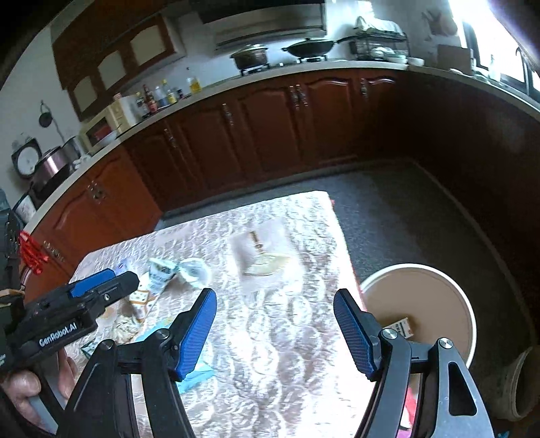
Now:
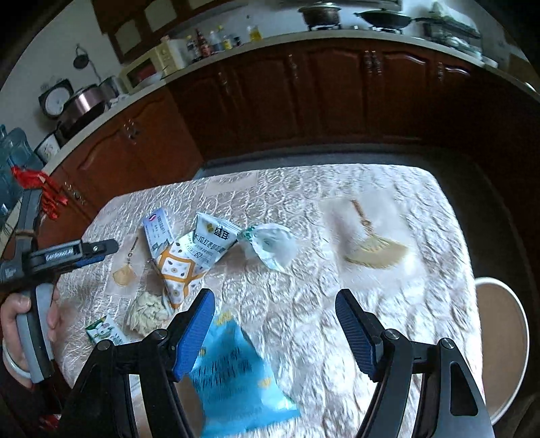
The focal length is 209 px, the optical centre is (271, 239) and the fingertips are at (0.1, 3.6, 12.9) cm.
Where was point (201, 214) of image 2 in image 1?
[152, 259]
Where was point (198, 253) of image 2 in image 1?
[153, 285]
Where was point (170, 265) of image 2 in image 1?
[135, 295]
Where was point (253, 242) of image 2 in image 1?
[181, 271]
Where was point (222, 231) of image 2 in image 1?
[166, 269]
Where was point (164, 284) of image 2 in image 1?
[132, 307]
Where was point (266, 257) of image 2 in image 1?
[192, 280]
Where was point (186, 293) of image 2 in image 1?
[146, 310]
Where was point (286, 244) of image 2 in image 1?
[205, 270]
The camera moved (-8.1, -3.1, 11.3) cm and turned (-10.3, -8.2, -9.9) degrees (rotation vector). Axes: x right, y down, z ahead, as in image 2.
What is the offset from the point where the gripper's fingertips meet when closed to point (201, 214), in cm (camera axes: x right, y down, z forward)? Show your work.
Same point in image 1: (152, 259)
Lens distortion: too large to triangulate
Estimated depth ≈ 28.3 cm
Right of the camera ≈ -10.0 cm
Down from the camera ≈ -3.5 cm
Offset = (right, down, depth) − fingertips = (-10.0, -3.5, 28.3) − (0.1, 3.6, 12.9) = (-10.1, -7.1, 15.4) cm
Would closing now pinch that exact spot? no
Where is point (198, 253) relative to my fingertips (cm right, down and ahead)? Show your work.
Same point in image 1: (153, 285)
Lens distortion: too large to triangulate
Estimated depth ≈ 25.8 cm
Right of the camera ≈ -9.4 cm
Down from the camera ≈ 1.8 cm
Offset = (right, down, depth) − fingertips = (-9.4, 1.8, 25.8) − (0.1, 3.6, 12.9) = (-9.5, -1.8, 12.9) cm
Would closing now pinch that exact spot? no
